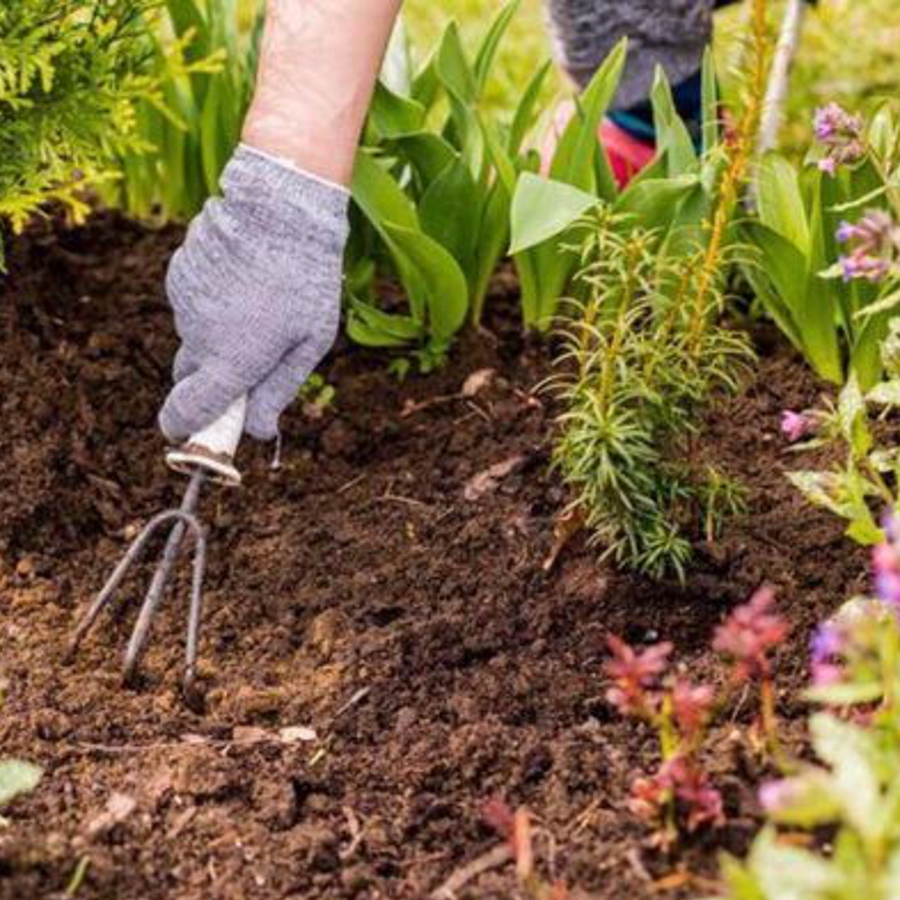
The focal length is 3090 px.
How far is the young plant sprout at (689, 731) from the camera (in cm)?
148.4
